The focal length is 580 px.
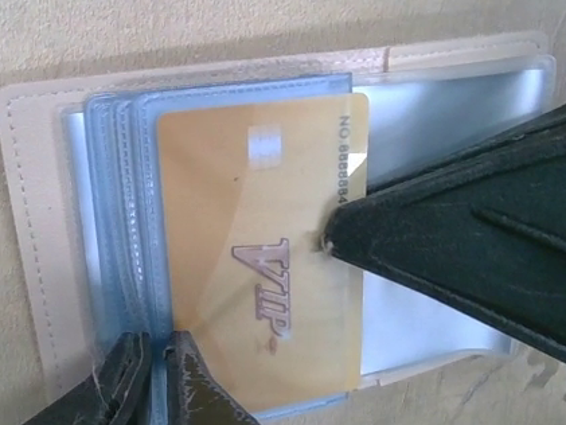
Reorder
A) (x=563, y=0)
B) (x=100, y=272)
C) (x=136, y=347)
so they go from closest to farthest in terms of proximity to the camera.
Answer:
(x=136, y=347) → (x=100, y=272) → (x=563, y=0)

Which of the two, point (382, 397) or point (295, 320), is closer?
point (295, 320)

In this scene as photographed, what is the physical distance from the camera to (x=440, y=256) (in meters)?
0.148

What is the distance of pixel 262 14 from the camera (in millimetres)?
165

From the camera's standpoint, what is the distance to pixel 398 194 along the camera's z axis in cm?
14.6

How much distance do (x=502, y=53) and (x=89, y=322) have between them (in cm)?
16.9

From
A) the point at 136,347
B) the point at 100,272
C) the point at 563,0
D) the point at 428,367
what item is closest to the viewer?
the point at 136,347

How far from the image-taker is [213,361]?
152 millimetres

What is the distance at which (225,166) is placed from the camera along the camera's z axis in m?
0.141

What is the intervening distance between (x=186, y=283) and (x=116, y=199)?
0.027 meters

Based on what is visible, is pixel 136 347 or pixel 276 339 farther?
pixel 276 339

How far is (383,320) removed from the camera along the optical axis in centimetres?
18.5

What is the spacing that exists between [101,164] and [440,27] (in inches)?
4.92

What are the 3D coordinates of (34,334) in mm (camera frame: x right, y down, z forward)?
(-63, 31, 138)

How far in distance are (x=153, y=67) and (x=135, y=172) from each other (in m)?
0.031

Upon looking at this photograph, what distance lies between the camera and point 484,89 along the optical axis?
0.201m

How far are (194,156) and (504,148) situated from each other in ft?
0.237

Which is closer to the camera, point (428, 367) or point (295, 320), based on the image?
point (295, 320)

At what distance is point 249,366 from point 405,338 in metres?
0.060

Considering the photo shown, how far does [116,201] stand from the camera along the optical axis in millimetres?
138

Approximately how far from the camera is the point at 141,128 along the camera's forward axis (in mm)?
132

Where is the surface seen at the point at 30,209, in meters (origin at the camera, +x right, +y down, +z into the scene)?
(-0.062, -0.001, 0.135)

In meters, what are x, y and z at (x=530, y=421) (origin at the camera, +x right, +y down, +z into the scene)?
(0.104, 0.089, 0.259)
